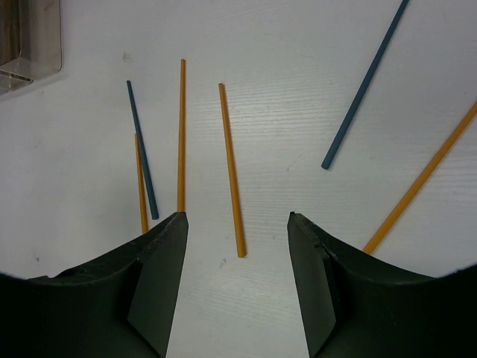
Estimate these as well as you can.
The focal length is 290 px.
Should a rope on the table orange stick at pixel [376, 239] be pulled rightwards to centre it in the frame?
No.
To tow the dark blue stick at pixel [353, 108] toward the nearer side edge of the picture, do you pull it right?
Yes.
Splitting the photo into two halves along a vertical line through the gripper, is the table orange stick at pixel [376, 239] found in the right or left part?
Right.
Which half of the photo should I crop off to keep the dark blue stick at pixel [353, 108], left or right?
Left.
